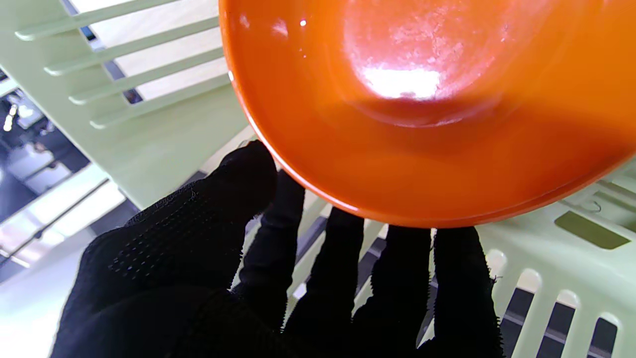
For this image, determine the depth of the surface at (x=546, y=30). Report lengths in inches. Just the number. 4.1
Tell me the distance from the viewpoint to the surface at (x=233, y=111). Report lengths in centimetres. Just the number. 23.7
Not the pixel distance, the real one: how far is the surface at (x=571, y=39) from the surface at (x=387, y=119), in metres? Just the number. 0.071
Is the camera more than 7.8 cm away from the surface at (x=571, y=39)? yes
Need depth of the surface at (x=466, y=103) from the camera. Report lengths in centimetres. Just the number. 12.0
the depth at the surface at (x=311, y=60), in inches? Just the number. 5.2
